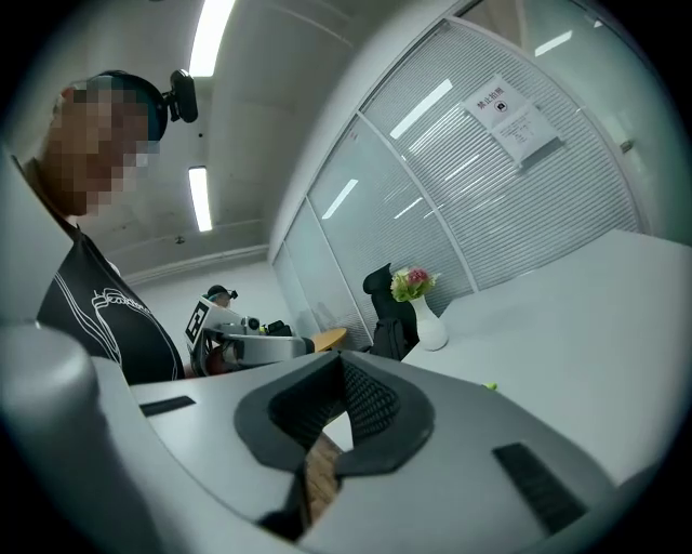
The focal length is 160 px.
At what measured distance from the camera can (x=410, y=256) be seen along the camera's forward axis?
3.770ft

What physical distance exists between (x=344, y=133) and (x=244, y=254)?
3.085 m

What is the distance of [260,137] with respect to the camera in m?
1.972

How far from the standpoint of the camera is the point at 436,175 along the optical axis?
855 millimetres

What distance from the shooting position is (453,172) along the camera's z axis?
77.3 cm

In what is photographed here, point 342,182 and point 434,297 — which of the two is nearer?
point 434,297

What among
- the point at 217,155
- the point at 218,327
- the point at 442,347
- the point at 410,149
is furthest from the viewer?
the point at 217,155

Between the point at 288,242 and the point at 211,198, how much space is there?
1893 mm

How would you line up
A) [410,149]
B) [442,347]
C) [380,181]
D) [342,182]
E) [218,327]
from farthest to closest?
[342,182] → [380,181] → [410,149] → [442,347] → [218,327]

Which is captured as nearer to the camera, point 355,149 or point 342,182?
point 355,149

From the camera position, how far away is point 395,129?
3.070 feet

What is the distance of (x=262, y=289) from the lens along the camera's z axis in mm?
3460

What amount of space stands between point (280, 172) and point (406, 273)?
9.132 feet

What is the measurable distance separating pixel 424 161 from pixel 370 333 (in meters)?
1.594

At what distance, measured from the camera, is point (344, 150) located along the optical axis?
134.5cm

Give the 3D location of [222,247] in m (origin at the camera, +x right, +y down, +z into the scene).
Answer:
(-2.793, -0.595, 3.191)

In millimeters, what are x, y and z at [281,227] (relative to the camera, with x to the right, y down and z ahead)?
(-1118, -808, 2731)

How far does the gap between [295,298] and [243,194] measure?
2.392 meters

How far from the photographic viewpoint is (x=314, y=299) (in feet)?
7.908

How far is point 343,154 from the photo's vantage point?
136.7 centimetres

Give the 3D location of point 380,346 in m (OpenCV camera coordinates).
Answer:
(0.252, 0.526, 1.097)

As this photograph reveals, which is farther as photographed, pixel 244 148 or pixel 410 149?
pixel 244 148

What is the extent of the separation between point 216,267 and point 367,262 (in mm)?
3521
